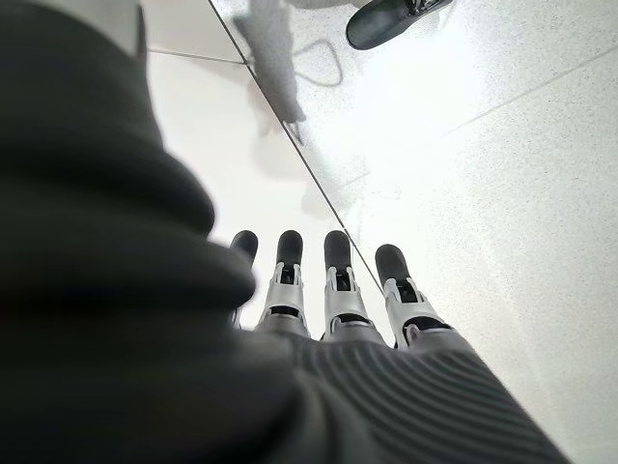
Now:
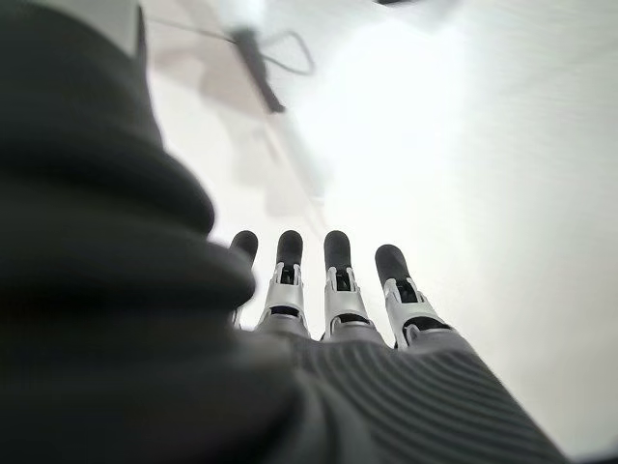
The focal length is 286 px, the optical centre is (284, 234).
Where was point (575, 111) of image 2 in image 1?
[587, 113]
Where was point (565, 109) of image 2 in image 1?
[577, 111]
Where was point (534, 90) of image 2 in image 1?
[544, 94]
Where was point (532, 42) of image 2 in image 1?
[539, 49]
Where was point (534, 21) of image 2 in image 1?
[539, 31]
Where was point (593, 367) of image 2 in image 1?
out of view
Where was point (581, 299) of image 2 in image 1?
out of view
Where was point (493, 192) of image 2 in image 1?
[510, 193]
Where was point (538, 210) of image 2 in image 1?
[557, 210]
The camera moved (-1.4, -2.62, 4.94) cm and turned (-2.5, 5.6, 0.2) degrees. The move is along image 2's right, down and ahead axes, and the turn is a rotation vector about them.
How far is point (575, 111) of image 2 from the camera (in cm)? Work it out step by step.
Match in image 1: (587, 113)
Lens distortion: too large to triangulate
Depth ≈ 46.5 cm
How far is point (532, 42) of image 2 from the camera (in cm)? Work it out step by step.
Match in image 1: (539, 49)
Lens distortion: small
With the camera's turn undone = (539, 49) rotated by (2.5, -5.6, -0.2) degrees = (498, 45)
Shift in x = 498 - 532 = -34 px
Pixels from centre = 498 - 284 = 214 px
Depth = (focal length · move right - pixels from centre · move ahead) / shift = (286 · (-1.4) - 214 · 4.94) / (-34) = (-400.4 - 1057.16) / (-34) = -1457.56 / (-34) = 42.9 cm
